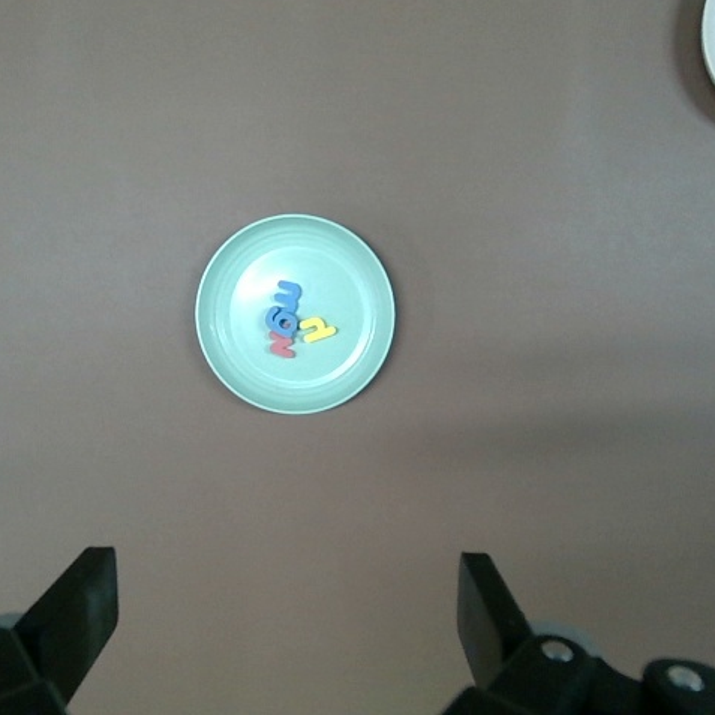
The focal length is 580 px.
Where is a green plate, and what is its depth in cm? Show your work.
Location: (332, 279)
Endpoints: (195, 314), (393, 314)
Span in pixels = 393 - 195 = 198 px
Actual span ≈ 19.8 cm
Distance = focal length × actual span / span in pixels = 580 × 19.8 / 198 = 58.0 cm
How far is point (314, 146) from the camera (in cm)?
58.5
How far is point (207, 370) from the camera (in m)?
0.61
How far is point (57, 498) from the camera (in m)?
0.63
